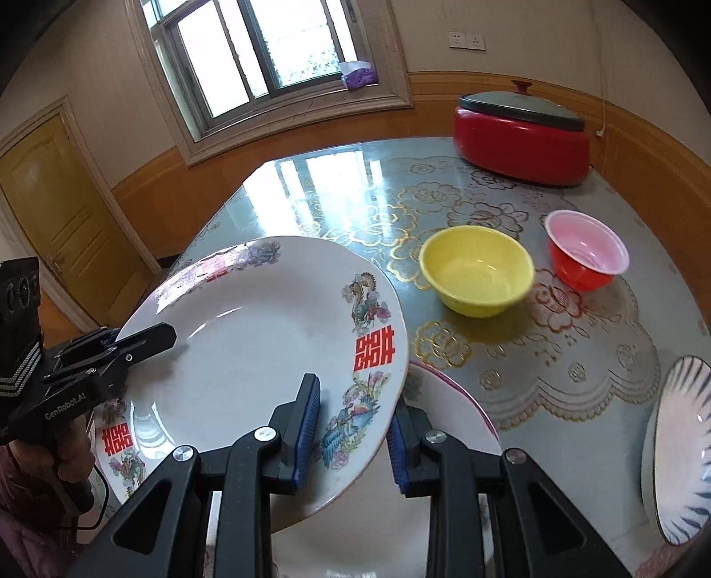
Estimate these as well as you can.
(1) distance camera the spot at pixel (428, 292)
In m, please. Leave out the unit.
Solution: 0.291
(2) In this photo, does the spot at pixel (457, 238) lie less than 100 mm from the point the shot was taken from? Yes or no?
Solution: No.
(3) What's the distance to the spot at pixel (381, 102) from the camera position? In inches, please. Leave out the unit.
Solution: 40.3
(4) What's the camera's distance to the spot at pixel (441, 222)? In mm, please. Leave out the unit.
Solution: 369
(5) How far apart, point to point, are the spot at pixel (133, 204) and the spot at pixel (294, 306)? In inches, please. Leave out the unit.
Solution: 99.6
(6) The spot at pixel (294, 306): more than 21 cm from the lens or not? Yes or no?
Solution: No.
